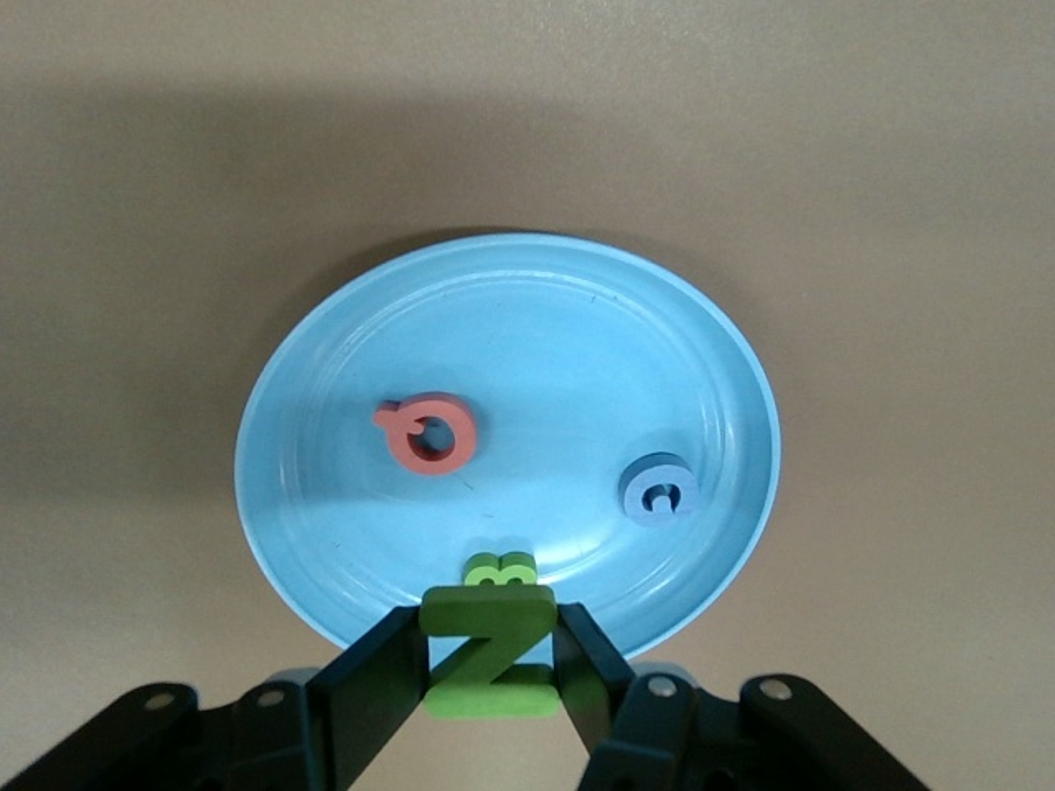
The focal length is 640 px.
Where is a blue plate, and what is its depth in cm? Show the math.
Position in the image: (590, 363)
Edge pixels: (240, 433), (779, 451)
Size in the image = sqrt((779 - 240)^2 + (451 - 433)^2) = 539 px
Physical size ≈ 19.0 cm
Depth = focal length * physical size / size in the image = 640 * 19.0 / 539 = 22.6 cm
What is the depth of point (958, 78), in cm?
20.6
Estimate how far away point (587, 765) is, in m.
0.087
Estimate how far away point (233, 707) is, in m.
0.108
